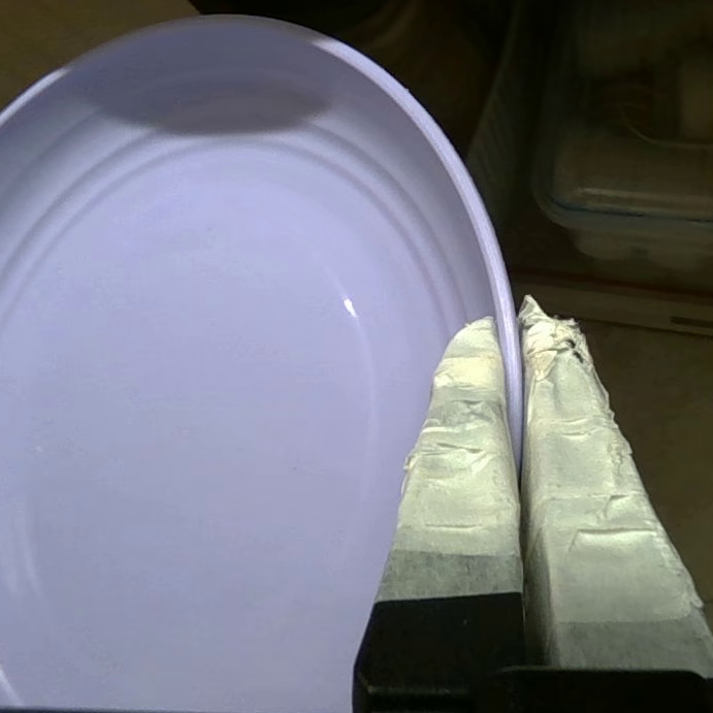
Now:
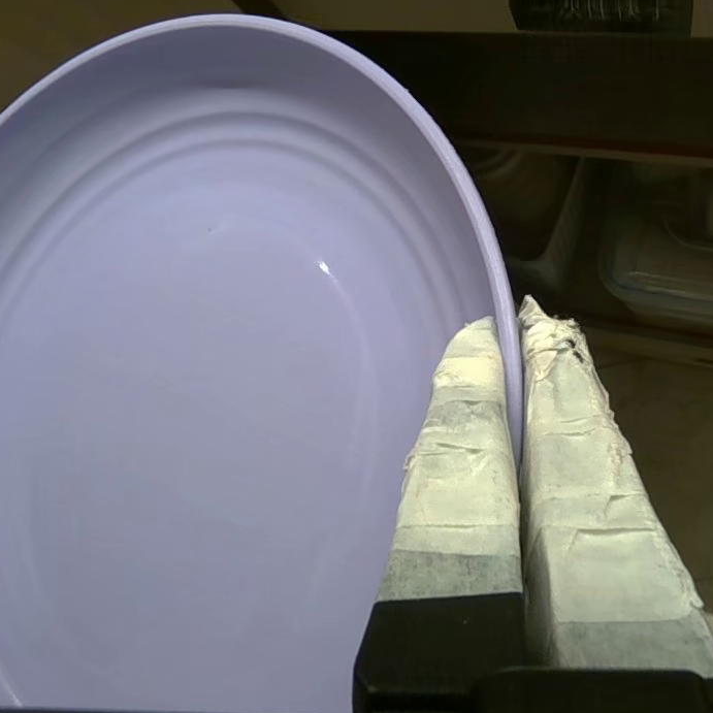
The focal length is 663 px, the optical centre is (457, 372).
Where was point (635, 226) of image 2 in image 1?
[581, 127]
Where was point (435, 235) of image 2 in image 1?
moved
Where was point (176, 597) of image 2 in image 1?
out of view
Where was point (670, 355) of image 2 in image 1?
[638, 317]
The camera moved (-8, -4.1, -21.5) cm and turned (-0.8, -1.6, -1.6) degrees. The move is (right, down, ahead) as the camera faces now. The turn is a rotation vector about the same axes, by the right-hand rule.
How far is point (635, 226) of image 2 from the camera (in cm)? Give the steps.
Same point in image 1: (581, 127)
Lens distortion: small
Without the rotation = (581, 127) rotated by (0.8, 1.6, 1.6) degrees = (608, 119)
Parallax in y = 119 - 226 = -107 px
Pixels from centre = 119 - 372 = -253 px
Depth = (focal length * move down - pixels from centre * move ahead) / parallax = (663 * (-4.1) - (-253) * (-21.5)) / (-107) = (-2718.3 - 5439.5) / (-107) = -8157.8 / (-107) = 76.2 cm
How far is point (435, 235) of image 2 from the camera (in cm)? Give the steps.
Same point in image 1: it moved, so can't triangulate
Estimated depth ~ 15.1 cm
